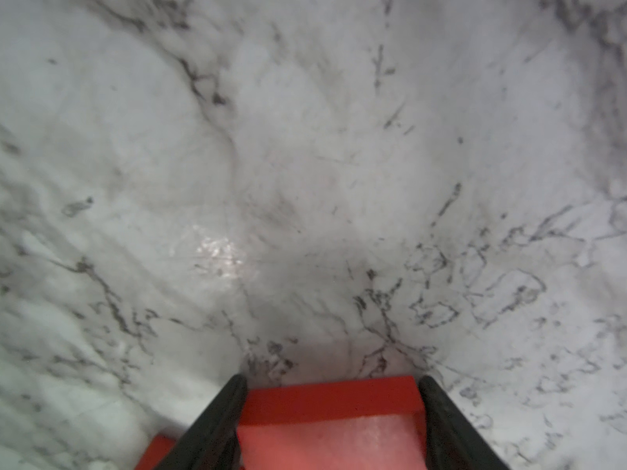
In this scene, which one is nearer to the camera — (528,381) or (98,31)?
(98,31)

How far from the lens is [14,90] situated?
0.241ft

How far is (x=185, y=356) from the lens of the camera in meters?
0.094

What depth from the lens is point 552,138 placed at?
7.2 centimetres

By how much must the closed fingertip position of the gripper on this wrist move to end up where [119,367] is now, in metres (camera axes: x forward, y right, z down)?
(0.002, -0.073, -0.008)

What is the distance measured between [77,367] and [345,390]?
95mm

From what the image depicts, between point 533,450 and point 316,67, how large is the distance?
0.504ft

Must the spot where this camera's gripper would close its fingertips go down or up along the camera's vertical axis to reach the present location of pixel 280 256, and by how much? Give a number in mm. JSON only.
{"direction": "up", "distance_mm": 46}

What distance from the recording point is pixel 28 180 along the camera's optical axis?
0.080 metres

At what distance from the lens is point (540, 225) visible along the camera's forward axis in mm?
78

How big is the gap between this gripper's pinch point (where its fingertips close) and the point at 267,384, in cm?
2.2

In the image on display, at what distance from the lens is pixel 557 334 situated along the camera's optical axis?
0.087 meters

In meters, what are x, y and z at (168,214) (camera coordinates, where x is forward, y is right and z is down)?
(0.081, -0.043, -0.006)

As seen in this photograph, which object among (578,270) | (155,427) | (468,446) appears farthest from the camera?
(155,427)

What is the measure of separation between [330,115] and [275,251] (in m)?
0.040

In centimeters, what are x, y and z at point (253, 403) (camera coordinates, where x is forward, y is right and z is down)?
(9.0, -2.0, 5.4)

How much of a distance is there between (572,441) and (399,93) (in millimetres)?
142

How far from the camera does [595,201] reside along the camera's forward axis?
0.247 feet

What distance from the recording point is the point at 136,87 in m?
0.072

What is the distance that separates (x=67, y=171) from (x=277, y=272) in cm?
6.5

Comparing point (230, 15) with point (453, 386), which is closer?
point (230, 15)

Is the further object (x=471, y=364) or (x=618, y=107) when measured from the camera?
(x=471, y=364)

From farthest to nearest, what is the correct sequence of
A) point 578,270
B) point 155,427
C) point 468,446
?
point 155,427 → point 578,270 → point 468,446

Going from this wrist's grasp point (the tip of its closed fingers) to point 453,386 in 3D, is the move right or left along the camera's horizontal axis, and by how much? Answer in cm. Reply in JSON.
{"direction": "right", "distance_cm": 4.6}

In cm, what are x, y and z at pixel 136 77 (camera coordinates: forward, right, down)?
(7.1, -4.6, -3.8)

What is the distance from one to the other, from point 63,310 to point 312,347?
0.273 feet

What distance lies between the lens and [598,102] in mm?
69
